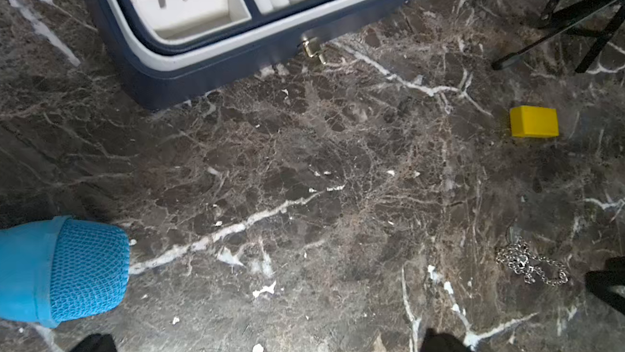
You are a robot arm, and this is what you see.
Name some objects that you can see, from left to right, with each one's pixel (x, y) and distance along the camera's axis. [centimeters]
- silver chain necklace: [516, 256], 33.0 cm
- yellow block: [526, 121], 33.7 cm

